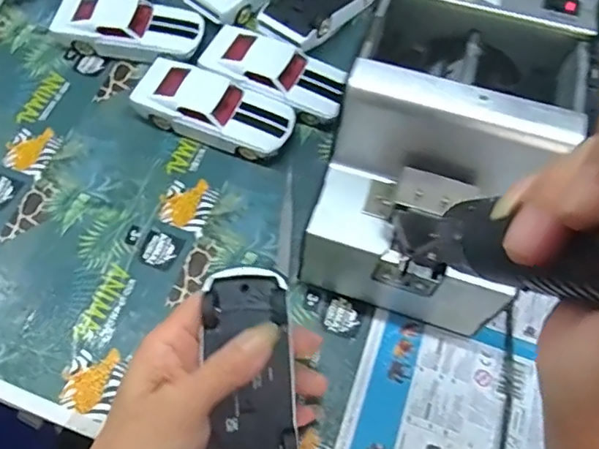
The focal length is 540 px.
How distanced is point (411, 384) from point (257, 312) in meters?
0.12

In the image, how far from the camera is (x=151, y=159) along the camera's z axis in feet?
1.41

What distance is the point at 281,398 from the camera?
30.3 centimetres

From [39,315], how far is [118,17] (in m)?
0.26

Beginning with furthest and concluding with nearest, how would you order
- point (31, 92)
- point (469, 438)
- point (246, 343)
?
point (31, 92), point (469, 438), point (246, 343)

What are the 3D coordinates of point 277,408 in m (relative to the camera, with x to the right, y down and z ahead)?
(-0.012, 0.103, 0.302)

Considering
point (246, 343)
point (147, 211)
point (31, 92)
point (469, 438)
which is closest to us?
point (246, 343)

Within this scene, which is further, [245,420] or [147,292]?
[147,292]

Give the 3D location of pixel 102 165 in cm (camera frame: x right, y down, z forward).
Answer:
(-15.9, -4.8, 42.7)

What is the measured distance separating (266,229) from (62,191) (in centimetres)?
16.5

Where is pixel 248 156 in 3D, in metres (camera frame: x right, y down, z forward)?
(-0.041, -0.054, 0.431)

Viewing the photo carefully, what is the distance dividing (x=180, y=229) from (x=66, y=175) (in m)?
0.11

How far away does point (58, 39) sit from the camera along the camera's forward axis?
0.48 m

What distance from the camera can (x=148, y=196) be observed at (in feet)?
1.37

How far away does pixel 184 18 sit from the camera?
48.0cm

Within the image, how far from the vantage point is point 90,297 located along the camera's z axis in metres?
0.38

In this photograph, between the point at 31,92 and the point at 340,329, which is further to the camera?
the point at 31,92

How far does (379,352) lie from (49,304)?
23.2cm

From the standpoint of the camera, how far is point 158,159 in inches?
16.98

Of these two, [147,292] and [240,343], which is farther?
[147,292]

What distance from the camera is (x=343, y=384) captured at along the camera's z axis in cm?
36.0

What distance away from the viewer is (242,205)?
0.42 metres

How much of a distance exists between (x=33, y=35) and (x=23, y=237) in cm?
21.2
